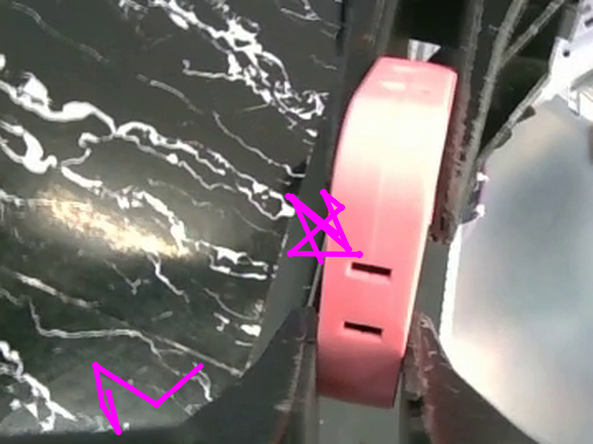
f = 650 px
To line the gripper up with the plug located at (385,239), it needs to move 0.4 cm to the right.
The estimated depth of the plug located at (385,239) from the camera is 10.8 cm.
